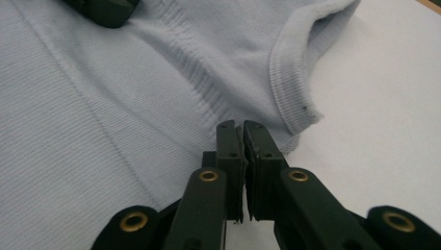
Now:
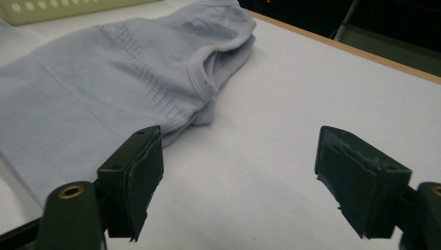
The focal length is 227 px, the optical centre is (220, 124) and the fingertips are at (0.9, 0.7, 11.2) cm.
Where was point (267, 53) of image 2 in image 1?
[366, 25]
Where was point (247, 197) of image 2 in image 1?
out of view
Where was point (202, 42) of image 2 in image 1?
[292, 1]
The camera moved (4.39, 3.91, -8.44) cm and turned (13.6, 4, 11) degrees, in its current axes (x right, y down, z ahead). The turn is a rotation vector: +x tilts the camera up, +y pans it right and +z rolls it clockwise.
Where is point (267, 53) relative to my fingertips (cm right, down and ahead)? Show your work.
Same point in image 1: (366, 25)
Lens distortion: small
With the camera's turn undone = (366, 25) rotated by (-13.6, -4, -11) degrees = (320, 65)
Disparity in x = 320 − 267 = 53 px
Pixels from centre = 320 − 220 = 100 px
Depth = (focal length × move right − pixels from centre × move ahead) / disparity = (227 × 4.39 − 100 × (-8.44)) / 53 = (996.53 − (-844)) / 53 = 1840.53 / 53 = 34.7 cm
Right of the camera = (x − centre x) × depth / focal length = (267 − 220) × 34.7 / 227 = 7.2 cm
Down from the camera = (y − centre y) × depth / focal length = (53 − 124) × 34.7 / 227 = -10.9 cm
Offset = (right, down, depth) − fingertips = (7.2, -10.9, 34.7) − (0.9, 0.7, 11.2) = (6.3, -11.6, 23.5) cm
Is that point where the fingertips would close? no
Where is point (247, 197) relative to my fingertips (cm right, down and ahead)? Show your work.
Same point in image 1: out of view, so can't triangulate
Depth by eye ≈ 16.3 cm
Right of the camera = (x − centre x) × depth / focal length = (247 − 220) × 16.3 / 227 = 1.9 cm
Down from the camera = (y − centre y) × depth / focal length = (197 − 124) × 16.3 / 227 = 5.2 cm
Offset = (right, down, depth) − fingertips = (1.9, 5.2, 16.3) − (0.9, 0.7, 11.2) = (1.0, 4.5, 5.1) cm
Is that point where the fingertips would close? no
